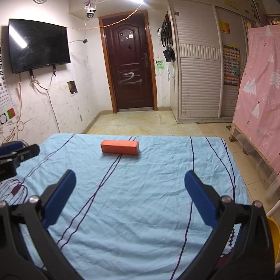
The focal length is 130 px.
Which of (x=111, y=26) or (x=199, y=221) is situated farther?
(x=111, y=26)

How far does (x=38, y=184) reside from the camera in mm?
226

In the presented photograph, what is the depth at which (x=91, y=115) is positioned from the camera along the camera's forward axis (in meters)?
2.239

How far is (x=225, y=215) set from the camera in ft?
0.181

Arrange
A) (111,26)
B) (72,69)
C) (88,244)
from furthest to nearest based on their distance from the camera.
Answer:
(111,26) > (72,69) > (88,244)

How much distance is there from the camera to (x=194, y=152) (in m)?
0.290

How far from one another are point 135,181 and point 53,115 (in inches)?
55.96

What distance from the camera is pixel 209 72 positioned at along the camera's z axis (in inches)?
61.73

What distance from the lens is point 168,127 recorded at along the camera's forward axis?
1980 mm

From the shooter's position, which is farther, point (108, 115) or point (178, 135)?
point (108, 115)

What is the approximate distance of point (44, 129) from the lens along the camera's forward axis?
109.4 cm

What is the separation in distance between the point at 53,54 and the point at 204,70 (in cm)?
198.3

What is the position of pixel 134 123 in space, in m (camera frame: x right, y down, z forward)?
(-0.090, -0.277, 2.191)

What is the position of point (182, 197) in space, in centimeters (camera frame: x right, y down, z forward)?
(7.3, 9.6, 20.0)

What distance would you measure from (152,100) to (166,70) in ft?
2.175

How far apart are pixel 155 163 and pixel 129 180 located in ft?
0.231

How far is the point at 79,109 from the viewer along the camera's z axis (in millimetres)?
1845

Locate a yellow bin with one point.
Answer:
(273, 241)
